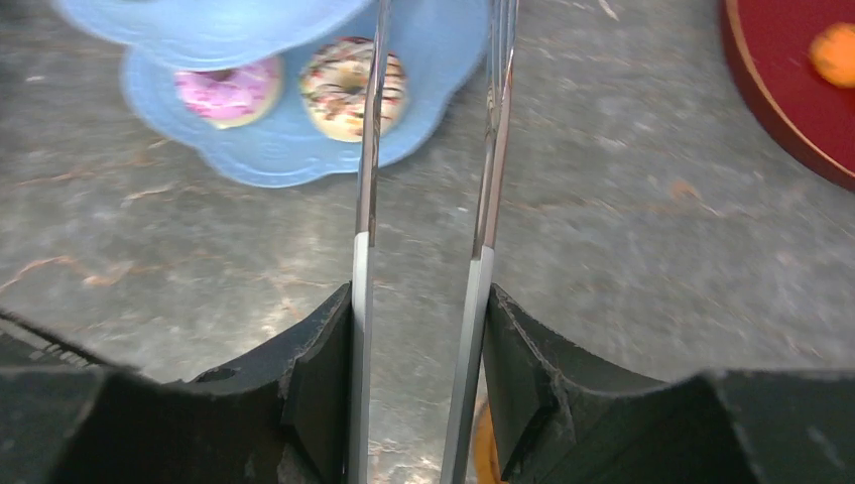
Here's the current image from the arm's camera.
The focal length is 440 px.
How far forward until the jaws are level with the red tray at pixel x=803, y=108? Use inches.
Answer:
Something like 7 inches.
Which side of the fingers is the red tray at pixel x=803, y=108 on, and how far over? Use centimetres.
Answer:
My estimate is 26 centimetres right.
